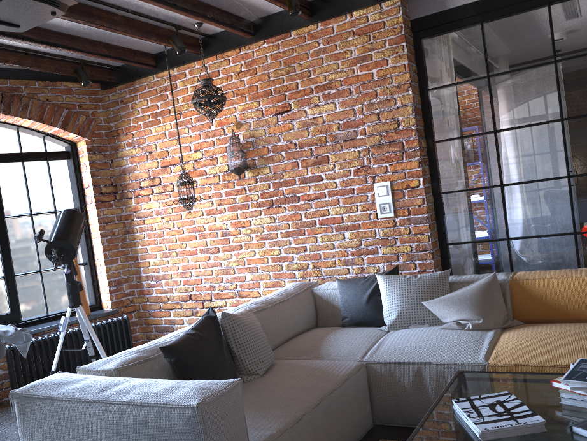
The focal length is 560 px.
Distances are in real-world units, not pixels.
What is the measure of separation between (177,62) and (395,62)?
193 centimetres

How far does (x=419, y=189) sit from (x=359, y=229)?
1.80 feet

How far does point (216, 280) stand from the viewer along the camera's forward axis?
4.93 m

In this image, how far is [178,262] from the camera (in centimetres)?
512

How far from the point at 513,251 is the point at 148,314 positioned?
10.9ft

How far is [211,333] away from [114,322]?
253cm

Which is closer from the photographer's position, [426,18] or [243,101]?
[426,18]

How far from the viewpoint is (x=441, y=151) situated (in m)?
4.08

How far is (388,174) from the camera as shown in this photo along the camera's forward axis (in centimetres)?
408

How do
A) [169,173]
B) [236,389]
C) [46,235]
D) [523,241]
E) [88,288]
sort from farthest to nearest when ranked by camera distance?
1. [46,235]
2. [88,288]
3. [169,173]
4. [523,241]
5. [236,389]

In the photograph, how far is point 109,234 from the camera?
5.32 metres

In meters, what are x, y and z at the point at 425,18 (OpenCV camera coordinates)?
(0.94, -1.43, 4.03)

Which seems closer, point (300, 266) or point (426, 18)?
point (426, 18)

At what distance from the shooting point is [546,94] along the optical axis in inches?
146

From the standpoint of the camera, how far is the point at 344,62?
13.7 feet

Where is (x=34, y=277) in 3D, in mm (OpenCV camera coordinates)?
(-17989, 3955, 39132)

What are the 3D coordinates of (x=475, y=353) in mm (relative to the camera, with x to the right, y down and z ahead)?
(926, 677, 2861)

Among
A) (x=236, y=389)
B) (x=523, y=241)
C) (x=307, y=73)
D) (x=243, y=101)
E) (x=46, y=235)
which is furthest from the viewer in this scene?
(x=46, y=235)

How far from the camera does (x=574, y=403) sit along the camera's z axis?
2006 millimetres

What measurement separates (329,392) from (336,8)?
9.06ft

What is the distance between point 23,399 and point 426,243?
2715 millimetres

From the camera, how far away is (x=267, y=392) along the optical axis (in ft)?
8.71
